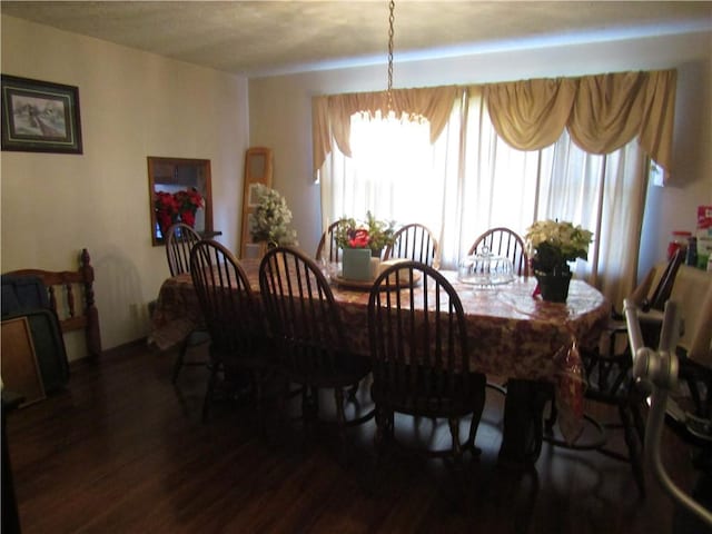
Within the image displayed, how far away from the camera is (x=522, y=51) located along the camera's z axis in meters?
3.60

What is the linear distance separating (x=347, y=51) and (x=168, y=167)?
1784 mm

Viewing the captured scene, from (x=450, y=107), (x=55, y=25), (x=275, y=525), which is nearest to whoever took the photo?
(x=275, y=525)

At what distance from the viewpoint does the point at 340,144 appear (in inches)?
167

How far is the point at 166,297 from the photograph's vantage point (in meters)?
2.75

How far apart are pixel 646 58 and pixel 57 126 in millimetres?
4077

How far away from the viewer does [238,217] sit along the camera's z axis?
4766 mm

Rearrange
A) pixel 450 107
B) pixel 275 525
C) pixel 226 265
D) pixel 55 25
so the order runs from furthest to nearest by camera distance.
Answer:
pixel 450 107, pixel 55 25, pixel 226 265, pixel 275 525

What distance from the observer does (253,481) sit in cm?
213

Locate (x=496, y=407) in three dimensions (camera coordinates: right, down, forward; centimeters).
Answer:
(87, 87, 288)

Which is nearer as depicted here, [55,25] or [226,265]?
[226,265]

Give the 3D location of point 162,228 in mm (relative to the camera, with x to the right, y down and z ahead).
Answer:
(-1630, -324, 3947)

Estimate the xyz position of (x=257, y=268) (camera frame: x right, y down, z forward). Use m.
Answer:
(-0.63, 0.01, 3.00)

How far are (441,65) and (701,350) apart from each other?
2.78m

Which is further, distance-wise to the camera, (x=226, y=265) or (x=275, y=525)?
(x=226, y=265)

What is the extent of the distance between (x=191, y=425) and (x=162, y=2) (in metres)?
2.41

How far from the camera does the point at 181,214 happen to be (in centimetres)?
407

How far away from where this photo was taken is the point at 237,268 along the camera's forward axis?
88.1 inches

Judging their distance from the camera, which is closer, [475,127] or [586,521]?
[586,521]

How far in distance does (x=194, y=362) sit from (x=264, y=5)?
2.47 m

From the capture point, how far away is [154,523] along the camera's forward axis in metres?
1.86

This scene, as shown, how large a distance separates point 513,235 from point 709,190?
4.39 ft

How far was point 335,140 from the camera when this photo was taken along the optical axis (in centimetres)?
429
